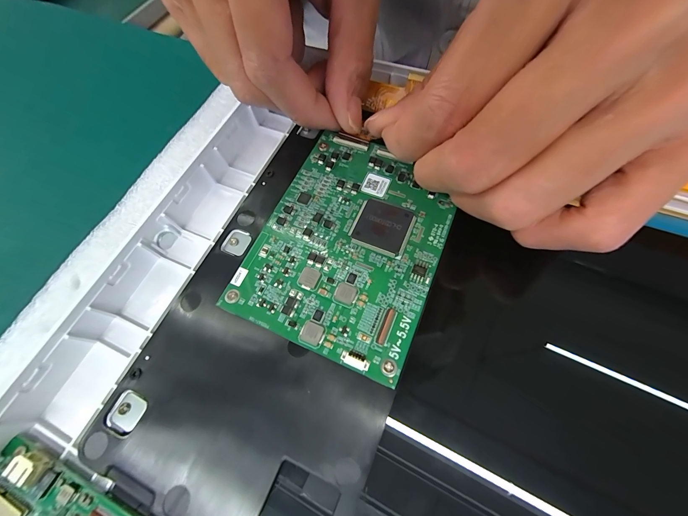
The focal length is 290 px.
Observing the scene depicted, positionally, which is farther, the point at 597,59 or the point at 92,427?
the point at 92,427

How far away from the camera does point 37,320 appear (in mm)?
121

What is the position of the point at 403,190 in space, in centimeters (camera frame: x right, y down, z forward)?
(2.5, -2.9, 12.4)

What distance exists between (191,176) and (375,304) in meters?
0.10

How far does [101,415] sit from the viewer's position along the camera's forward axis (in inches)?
3.84

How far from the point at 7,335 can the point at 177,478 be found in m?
0.10

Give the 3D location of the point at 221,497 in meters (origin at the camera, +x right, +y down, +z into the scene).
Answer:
(-0.036, 0.071, 0.085)

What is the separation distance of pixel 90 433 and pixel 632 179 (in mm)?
182

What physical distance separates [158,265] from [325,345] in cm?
8.5

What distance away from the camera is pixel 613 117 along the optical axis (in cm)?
7.3

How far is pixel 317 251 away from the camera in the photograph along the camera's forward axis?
0.11 metres

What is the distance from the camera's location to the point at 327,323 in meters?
0.10

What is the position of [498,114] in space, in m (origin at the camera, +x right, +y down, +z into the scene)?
(0.042, -0.039, 0.078)

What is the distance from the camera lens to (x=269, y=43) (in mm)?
100

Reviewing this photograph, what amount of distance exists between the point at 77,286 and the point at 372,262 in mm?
129

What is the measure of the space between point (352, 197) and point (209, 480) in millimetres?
110

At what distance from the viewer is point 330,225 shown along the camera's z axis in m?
0.12

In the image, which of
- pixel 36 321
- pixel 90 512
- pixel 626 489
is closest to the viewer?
pixel 90 512

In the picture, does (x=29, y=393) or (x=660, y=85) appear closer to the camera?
(x=660, y=85)

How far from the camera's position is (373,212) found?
0.12 m

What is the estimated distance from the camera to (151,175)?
0.15 meters

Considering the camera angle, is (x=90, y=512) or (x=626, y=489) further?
(x=626, y=489)

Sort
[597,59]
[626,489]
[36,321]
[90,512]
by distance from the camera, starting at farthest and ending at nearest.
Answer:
[626,489]
[36,321]
[90,512]
[597,59]
